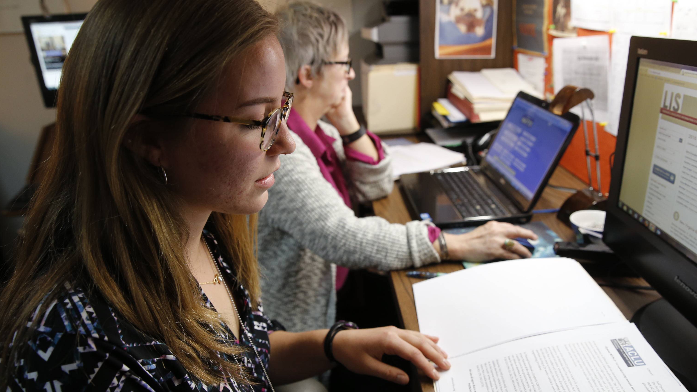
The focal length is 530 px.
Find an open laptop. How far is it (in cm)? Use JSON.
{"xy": [497, 171], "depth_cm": 110.9}
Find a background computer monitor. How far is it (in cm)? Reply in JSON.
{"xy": [50, 48], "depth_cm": 165.8}
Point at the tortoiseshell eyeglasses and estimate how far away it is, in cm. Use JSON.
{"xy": [264, 123], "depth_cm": 57.4}
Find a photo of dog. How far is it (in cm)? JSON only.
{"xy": [466, 15], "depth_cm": 148.1}
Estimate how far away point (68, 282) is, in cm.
51.0
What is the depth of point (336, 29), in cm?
108.6
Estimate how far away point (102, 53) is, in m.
0.507
